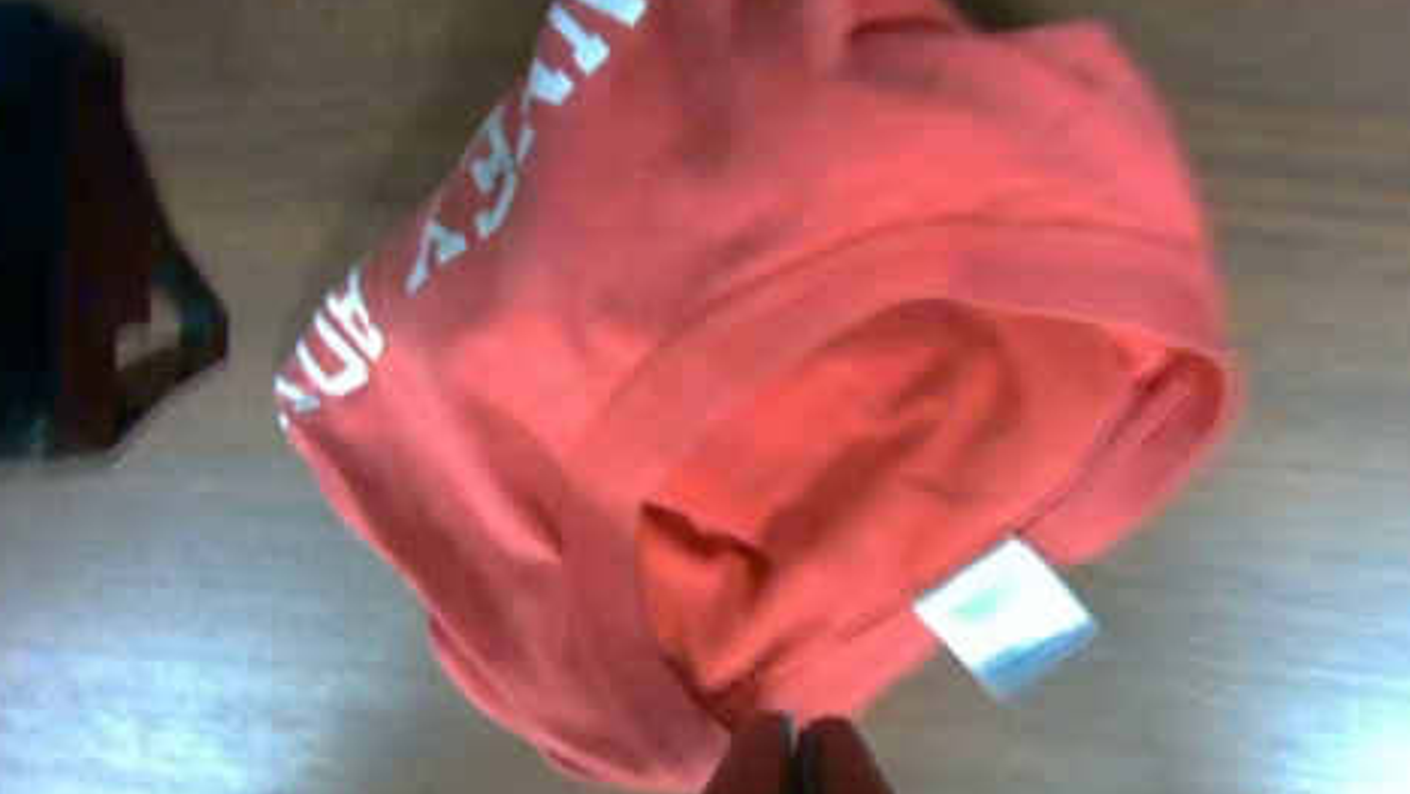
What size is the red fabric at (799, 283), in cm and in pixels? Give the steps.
True span ≈ 24.2 cm
Opposite edges: (393, 564), (1124, 60)
Apparent span = √((1124 - 393)² + (564 - 60)²) = 888 px
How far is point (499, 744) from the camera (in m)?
0.336
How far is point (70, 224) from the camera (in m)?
0.139
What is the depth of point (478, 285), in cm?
25.6
